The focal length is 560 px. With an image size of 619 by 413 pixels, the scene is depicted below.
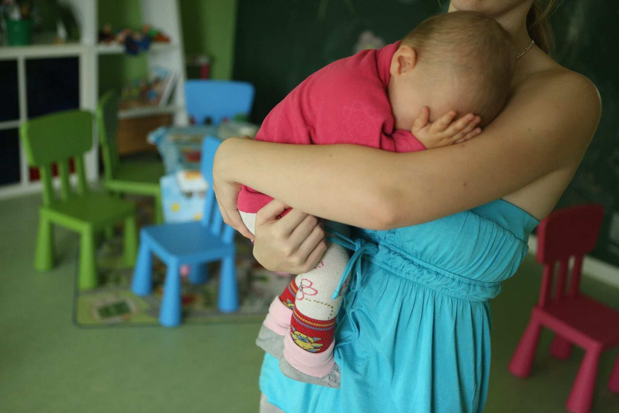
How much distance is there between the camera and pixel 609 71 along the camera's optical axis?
124 inches

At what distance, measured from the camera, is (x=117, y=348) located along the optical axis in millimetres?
2535

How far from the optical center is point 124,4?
503 cm

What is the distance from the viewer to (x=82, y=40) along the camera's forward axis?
4.30 meters

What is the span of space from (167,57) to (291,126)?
14.5ft

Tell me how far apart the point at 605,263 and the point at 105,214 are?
9.70 feet

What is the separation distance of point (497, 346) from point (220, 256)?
143 cm

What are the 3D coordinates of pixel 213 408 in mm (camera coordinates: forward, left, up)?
(2232, 382, -801)

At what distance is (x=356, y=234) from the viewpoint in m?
1.05

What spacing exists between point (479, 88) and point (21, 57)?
12.8ft

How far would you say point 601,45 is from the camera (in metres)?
3.16

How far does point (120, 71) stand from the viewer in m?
5.12

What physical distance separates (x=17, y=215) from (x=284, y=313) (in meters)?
3.25

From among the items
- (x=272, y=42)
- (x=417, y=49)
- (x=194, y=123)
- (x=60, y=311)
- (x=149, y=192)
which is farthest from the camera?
(x=272, y=42)

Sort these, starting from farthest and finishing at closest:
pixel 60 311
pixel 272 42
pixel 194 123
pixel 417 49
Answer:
pixel 272 42 > pixel 194 123 > pixel 60 311 > pixel 417 49

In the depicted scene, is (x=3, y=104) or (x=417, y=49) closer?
(x=417, y=49)

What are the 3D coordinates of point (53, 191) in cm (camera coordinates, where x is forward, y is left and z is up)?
(317, 144, 8)

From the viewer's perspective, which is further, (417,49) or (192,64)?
(192,64)

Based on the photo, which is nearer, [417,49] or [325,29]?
[417,49]

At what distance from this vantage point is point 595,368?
7.48 feet

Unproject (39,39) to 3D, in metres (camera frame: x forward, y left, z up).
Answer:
(4.30, 2.06, 1.28)

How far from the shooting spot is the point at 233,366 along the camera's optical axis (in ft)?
8.18

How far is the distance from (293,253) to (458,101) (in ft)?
1.18
